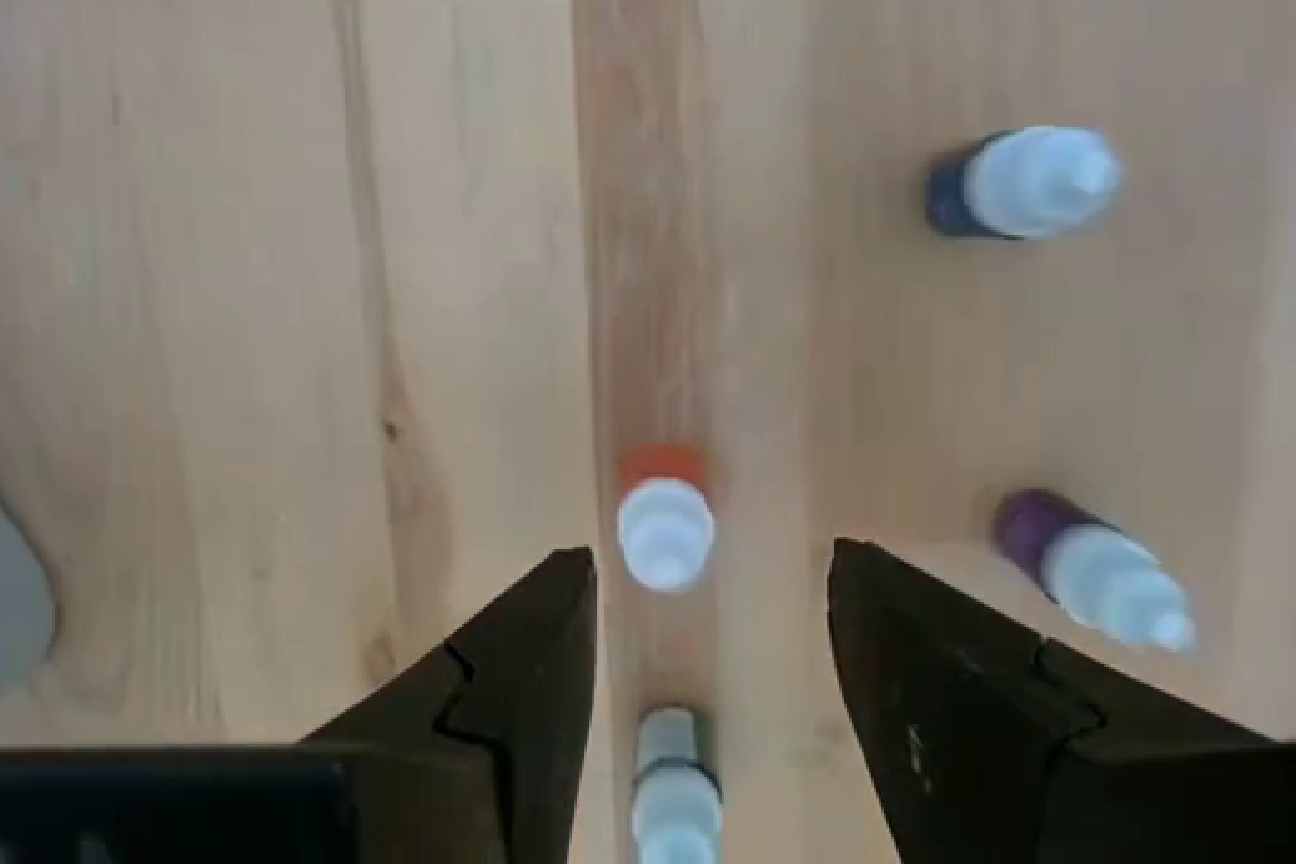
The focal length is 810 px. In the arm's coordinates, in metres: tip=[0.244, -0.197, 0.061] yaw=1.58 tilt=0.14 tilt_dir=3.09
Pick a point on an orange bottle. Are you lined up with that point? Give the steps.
Orange bottle: pixel (665, 520)
Where the gripper would land: (681, 466)
Error right in the image ≈ -0.003 m
Error up in the image ≈ -0.007 m
Image right, in the arm's axes = (cos(yaw), sin(yaw)) = (cos(1.58), sin(1.58)) = (-0.009, 1.000)
Image up, in the arm's axes = (-sin(yaw), cos(yaw)) = (-1.000, -0.009)
Move = error right * image right + error up * image up = -0.003 * (-0.009, 1.000) + (-0.007) * (-1.000, -0.009) = (0.007, -0.003) m
Target = tip + move = (0.244, -0.197) + (0.007, -0.003) = (0.251, -0.200) m
Length of the move = sqrt(0.007^2 + (-0.003)^2) = 0.008 m
Lined up (within 0.02 m)? 0.008 < 0.02, so yes
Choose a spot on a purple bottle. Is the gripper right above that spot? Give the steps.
Purple bottle: pixel (1087, 565)
Where the gripper would land: (681, 466)
Error right in the image ≈ 0.074 m
Error up in the image ≈ -0.015 m
Image right, in the arm's axes = (cos(yaw), sin(yaw)) = (cos(1.58), sin(1.58)) = (-0.009, 1.000)
Image up, in the arm's axes = (-sin(yaw), cos(yaw)) = (-1.000, -0.009)
Move = error right * image right + error up * image up = 0.074 * (-0.009, 1.000) + (-0.015) * (-1.000, -0.009) = (0.014, 0.074) m
Target = tip + move = (0.244, -0.197) + (0.014, 0.074) = (0.258, -0.123) m
Length of the move = sqrt(0.014^2 + 0.074^2) = 0.075 m
Lined up (within 0.02 m)? 0.075 >= 0.02, so no
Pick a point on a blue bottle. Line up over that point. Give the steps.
Blue bottle: pixel (1025, 183)
Where the gripper would land: (681, 466)
Error right in the image ≈ 0.054 m
Error up in the image ≈ 0.053 m
Image right, in the arm's axes = (cos(yaw), sin(yaw)) = (cos(1.58), sin(1.58)) = (-0.009, 1.000)
Image up, in the arm's axes = (-sin(yaw), cos(yaw)) = (-1.000, -0.009)
Move = error right * image right + error up * image up = 0.054 * (-0.009, 1.000) + 0.053 * (-1.000, -0.009) = (-0.053, 0.054) m
Target = tip + move = (0.244, -0.197) + (-0.053, 0.054) = (0.191, -0.143) m
Length of the move = sqrt((-0.053)^2 + 0.054^2) = 0.076 m
Lined up before the move (within 0.02 m)? 0.076 >= 0.02, so no
